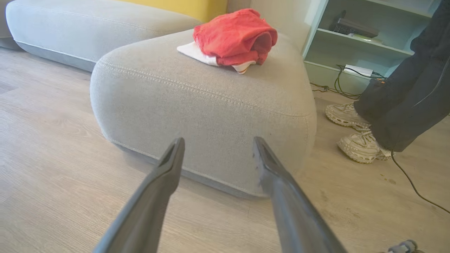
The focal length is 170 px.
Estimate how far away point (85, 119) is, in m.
0.71
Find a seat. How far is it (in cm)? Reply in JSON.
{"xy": [211, 101], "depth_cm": 34.7}
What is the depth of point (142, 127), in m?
0.42
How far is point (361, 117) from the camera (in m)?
0.95
